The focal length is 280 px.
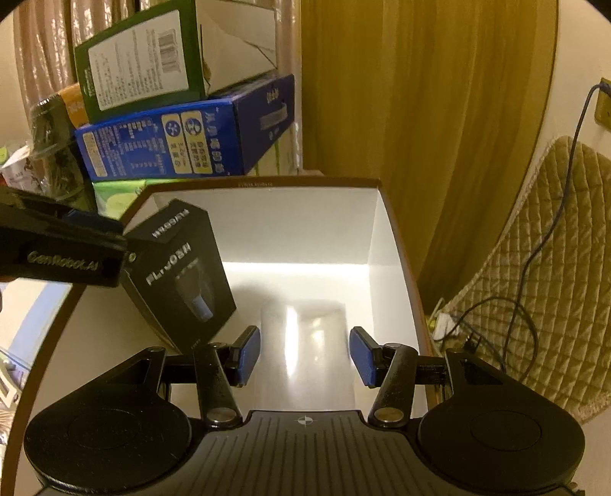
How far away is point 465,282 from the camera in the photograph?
70.4cm

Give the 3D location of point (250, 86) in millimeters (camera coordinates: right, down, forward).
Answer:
(-63, -212, 290)

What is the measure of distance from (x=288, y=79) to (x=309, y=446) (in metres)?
0.45

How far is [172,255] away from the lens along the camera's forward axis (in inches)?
7.49

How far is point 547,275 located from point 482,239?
254mm

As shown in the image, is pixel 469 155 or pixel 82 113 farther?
pixel 469 155

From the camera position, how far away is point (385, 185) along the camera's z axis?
1.703 feet

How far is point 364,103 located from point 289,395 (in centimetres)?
43.2

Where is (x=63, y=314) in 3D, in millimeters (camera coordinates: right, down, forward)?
(-174, 36, 150)

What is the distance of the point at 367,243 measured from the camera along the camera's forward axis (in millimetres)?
310

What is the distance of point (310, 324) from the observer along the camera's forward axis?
0.903 ft

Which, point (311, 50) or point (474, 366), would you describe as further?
point (311, 50)

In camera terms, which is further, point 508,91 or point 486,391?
point 508,91

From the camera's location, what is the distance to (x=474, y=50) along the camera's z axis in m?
0.32

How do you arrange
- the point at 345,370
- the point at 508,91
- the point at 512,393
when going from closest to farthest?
the point at 512,393 < the point at 345,370 < the point at 508,91

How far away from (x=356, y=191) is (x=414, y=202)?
1.094ft

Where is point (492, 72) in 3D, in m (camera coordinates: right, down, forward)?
(0.335, -0.342, 0.338)

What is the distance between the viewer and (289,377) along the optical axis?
23.6 cm

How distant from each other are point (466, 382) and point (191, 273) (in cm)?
20.0

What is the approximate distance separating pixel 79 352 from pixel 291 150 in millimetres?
409

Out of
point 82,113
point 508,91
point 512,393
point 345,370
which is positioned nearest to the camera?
point 512,393

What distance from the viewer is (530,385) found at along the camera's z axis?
345 mm

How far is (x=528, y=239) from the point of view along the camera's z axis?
41.2cm
